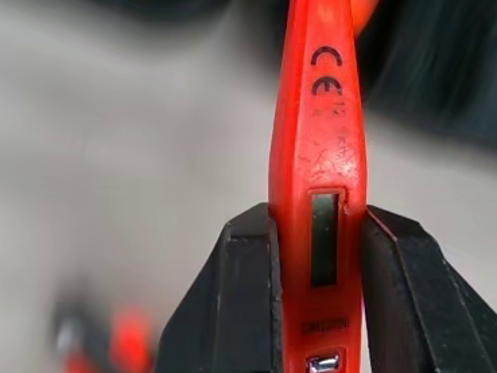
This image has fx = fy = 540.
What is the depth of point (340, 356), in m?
0.098
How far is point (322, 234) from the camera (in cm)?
9.1
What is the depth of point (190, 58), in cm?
18.4
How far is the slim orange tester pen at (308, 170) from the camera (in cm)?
9.7
